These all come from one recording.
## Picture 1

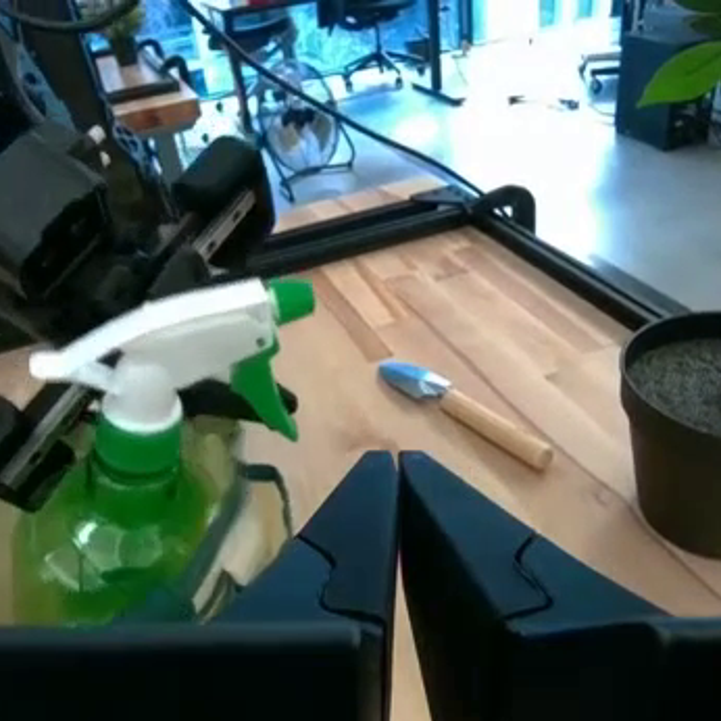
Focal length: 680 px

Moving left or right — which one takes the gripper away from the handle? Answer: left
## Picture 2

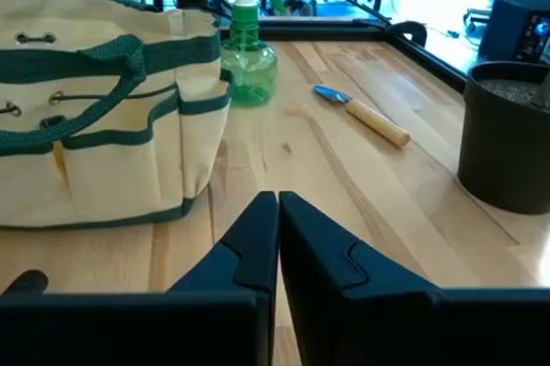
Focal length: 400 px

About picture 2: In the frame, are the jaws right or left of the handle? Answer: left
